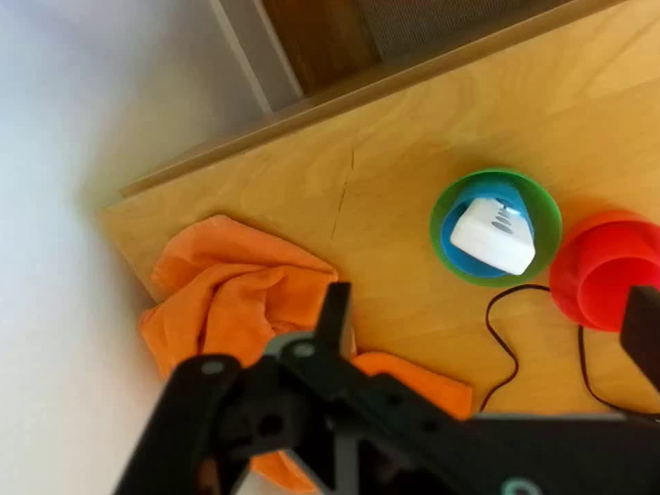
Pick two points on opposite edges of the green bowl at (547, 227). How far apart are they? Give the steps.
Real span ≈ 11.6 cm
Opposite edges: (429, 227), (562, 227)
Span in the image = 562 - 429 = 133 px
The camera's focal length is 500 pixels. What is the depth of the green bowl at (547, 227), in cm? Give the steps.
Depth = focal length * real span / span in the image = 500 * 11.6 / 133 = 43.6 cm
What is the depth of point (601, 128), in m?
0.439
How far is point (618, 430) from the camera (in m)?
0.093
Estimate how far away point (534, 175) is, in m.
0.472
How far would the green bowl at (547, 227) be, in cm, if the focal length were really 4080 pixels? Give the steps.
Depth = focal length * real span / span in the image = 4080 * 11.6 / 133 = 355.8 cm
